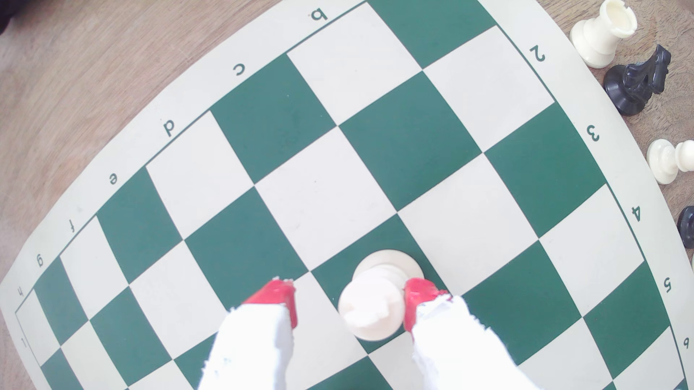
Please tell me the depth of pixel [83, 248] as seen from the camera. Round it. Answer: 17 cm
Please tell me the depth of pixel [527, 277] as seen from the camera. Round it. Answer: 15 cm
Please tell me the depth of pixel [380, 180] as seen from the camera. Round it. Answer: 16 cm
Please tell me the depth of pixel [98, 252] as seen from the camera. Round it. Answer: 17 cm
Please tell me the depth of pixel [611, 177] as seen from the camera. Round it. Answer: 15 cm
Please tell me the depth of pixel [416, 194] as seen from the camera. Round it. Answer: 15 cm
